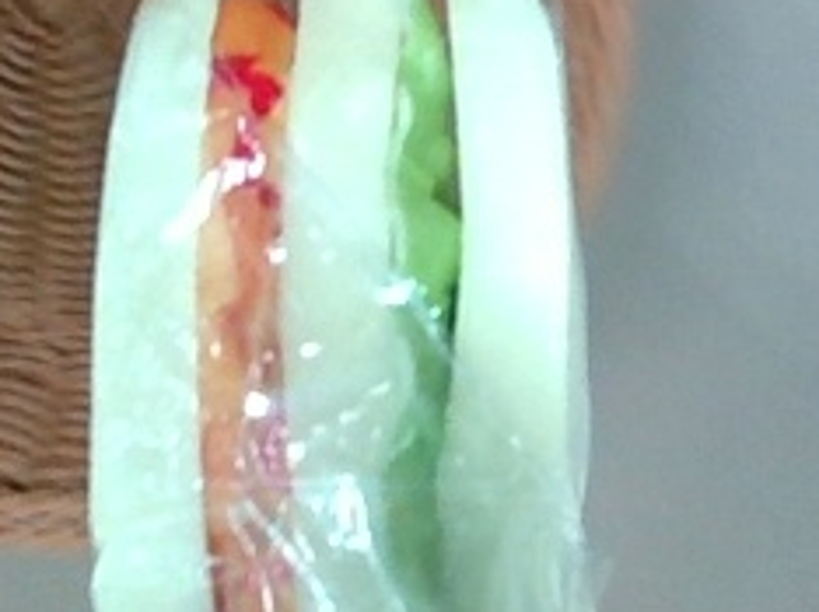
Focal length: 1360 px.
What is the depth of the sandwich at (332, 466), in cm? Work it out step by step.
True size ≈ 4.9 cm
Endpoints: (92, 466), (586, 466)
Size in the image = 586 - 92 = 494 px
Depth = focal length × true size / size in the image = 1360 × 4.9 / 494 = 13.5 cm
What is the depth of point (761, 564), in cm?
40.8
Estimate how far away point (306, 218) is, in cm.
14.0
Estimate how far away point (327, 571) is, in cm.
12.7
